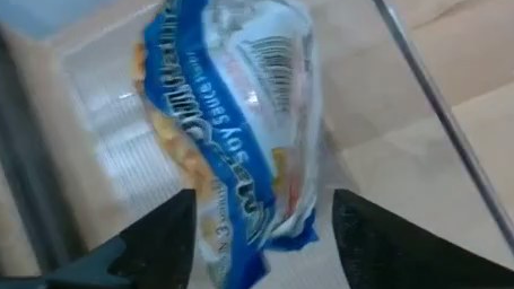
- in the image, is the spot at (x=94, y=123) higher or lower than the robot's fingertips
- higher
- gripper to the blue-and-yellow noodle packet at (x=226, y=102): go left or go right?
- left
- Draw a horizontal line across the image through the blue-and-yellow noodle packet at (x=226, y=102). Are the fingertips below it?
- yes
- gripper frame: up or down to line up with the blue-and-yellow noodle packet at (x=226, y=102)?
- up
